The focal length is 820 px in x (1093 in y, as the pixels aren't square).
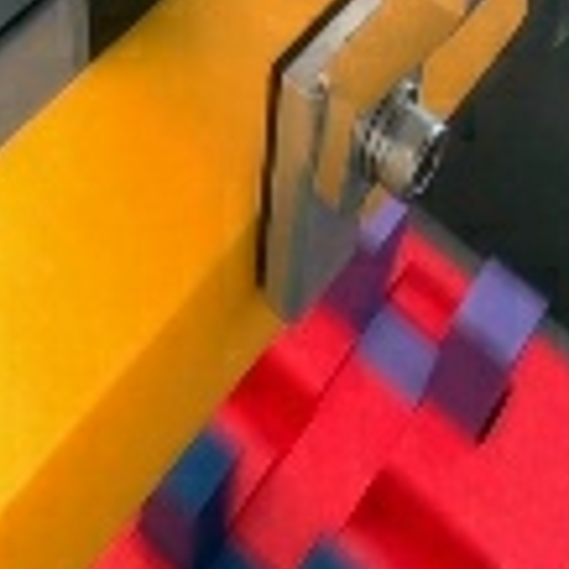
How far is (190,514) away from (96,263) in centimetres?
20.3

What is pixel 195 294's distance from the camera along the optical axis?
4.99 inches

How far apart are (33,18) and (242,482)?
33.5 centimetres

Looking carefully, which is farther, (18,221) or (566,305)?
(566,305)

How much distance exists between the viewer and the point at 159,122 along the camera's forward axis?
14.0 centimetres

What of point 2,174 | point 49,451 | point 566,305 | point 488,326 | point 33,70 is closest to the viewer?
point 49,451

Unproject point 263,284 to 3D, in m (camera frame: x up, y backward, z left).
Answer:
(0.000, -0.147, 0.004)

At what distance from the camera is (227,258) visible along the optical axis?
131 mm

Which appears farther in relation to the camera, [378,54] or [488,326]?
[488,326]

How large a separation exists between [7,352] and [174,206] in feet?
0.108

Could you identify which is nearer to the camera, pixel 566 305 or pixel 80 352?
pixel 80 352

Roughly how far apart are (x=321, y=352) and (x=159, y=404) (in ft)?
0.958

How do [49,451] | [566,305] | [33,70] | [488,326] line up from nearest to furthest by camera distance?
1. [49,451]
2. [488,326]
3. [566,305]
4. [33,70]

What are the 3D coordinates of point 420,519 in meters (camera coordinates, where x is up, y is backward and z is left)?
(-0.087, -0.406, -0.065)

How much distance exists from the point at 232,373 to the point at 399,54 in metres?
0.056

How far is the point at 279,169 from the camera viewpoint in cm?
12.7

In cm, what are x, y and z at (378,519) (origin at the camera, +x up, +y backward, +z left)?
(-9.2, -42.9, -4.8)

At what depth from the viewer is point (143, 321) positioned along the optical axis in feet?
0.399

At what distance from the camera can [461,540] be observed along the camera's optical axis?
1.282 feet

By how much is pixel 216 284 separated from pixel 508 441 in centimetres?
31.1

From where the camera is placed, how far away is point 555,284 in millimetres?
506

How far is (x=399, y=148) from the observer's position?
117 millimetres

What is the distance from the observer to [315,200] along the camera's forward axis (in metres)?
0.130
